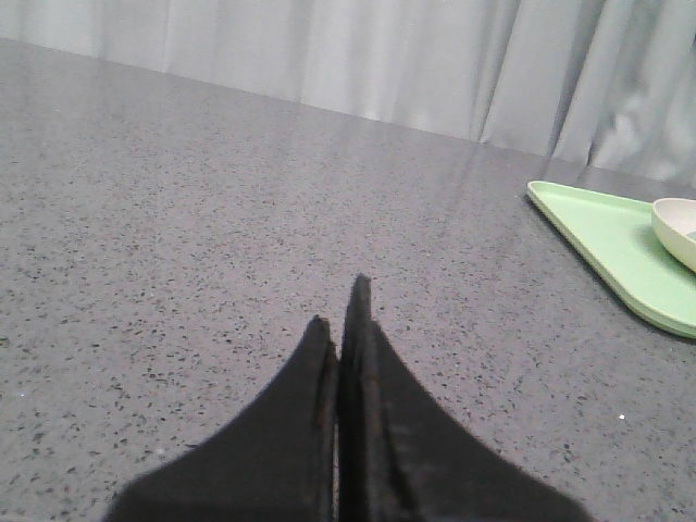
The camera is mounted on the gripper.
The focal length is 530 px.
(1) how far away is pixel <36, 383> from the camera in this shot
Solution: Around 19.7 cm
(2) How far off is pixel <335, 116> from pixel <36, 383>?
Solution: Around 56.2 cm
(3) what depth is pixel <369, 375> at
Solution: Around 9.2 cm
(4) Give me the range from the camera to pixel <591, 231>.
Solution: Around 48.7 cm
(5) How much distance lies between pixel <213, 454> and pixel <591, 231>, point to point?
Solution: Around 48.4 cm
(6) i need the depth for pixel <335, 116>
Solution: Around 70.8 cm
